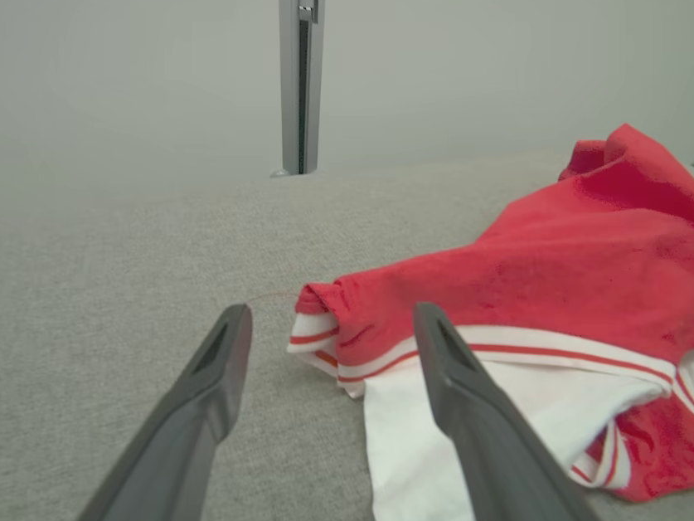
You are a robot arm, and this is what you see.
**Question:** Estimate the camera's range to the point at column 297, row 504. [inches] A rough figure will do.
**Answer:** 6 inches.

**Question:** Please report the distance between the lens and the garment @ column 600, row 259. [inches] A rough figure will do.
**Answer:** 8 inches.

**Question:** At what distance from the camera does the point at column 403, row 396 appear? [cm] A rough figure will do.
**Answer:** 18 centimeters.

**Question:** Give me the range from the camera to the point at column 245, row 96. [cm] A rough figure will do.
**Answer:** 66 centimeters.

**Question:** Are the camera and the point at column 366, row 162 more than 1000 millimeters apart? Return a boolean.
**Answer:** False

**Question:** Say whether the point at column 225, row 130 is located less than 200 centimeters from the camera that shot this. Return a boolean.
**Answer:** True

